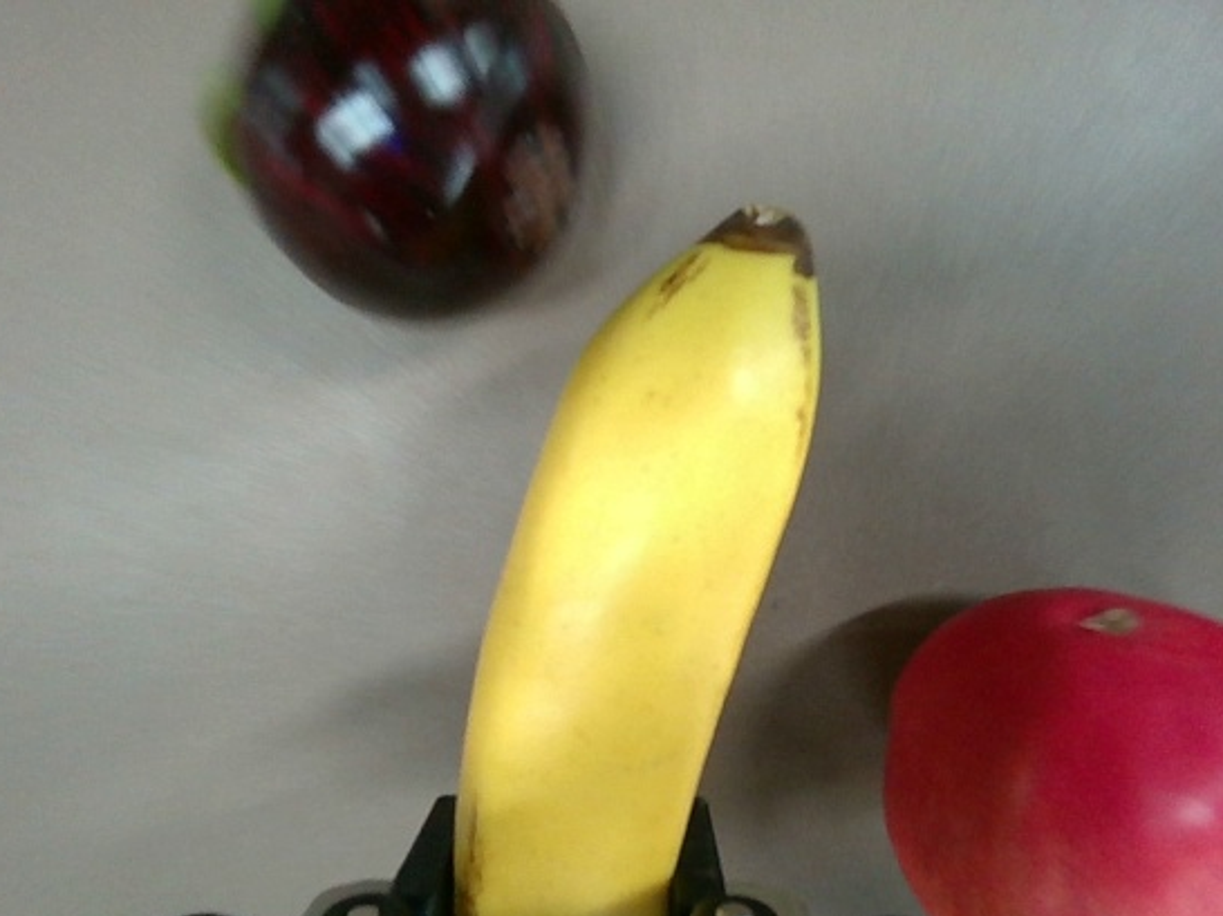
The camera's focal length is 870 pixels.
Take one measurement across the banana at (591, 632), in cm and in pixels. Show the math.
Real span ≈ 3.5 cm
Edge pixels: (494, 607), (734, 671)
Apparent span = √((734 - 494)² + (671 - 607)²) = 248 px
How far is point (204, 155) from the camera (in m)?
0.168
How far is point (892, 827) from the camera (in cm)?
16.7
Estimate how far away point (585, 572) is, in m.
0.111
